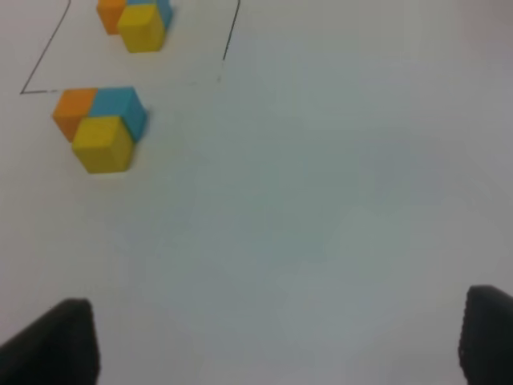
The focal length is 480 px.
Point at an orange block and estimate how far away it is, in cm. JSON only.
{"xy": [75, 103], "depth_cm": 48.6}
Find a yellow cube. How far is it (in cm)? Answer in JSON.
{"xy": [102, 146], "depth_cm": 44.4}
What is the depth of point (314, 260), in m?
0.389
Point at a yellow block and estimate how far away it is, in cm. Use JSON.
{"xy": [141, 28], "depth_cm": 55.3}
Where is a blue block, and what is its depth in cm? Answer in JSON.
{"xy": [113, 102], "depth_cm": 47.4}
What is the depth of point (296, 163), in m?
0.453
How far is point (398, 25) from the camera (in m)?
0.548
